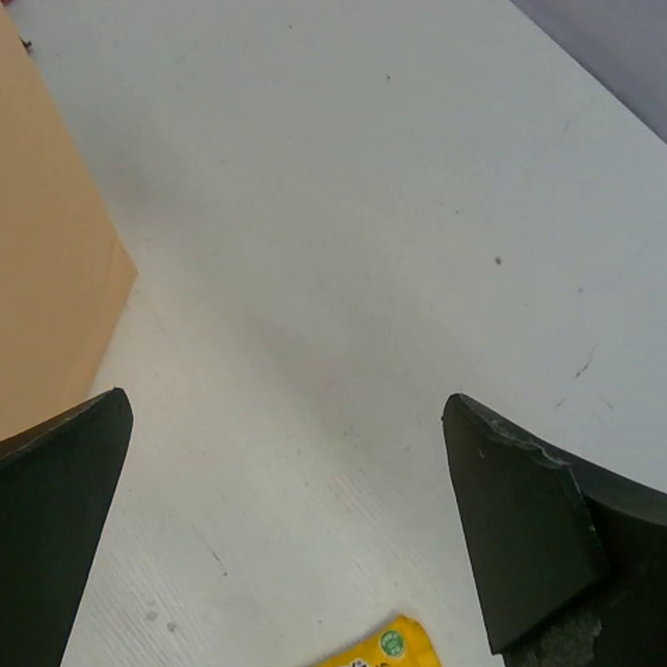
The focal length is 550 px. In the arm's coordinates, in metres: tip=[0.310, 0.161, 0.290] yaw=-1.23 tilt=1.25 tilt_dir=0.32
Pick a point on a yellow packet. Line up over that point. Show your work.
Yellow packet: pixel (400, 649)
Where the gripper would land: (271, 498)
Gap right in the image ~ 0.088 m
Gap up in the image ~ -0.096 m
Image right, in the arm's axes = (cos(yaw), sin(yaw)) = (cos(-1.23), sin(-1.23)) = (0.334, -0.942)
Image up, in the arm's axes = (-sin(yaw), cos(yaw)) = (0.942, 0.334)
Move = gap right * image right + gap up * image up = 0.088 * (0.334, -0.942) + (-0.096) * (0.942, 0.334) = (-0.061, -0.115) m
Goal = tip + move = (0.310, 0.161) + (-0.061, -0.115) = (0.249, 0.046) m
Distance to move = sqrt((-0.061)**2 + (-0.115)**2) = 0.130 m
Lined up already (within 0.02 m)? 0.130 >= 0.02, so no
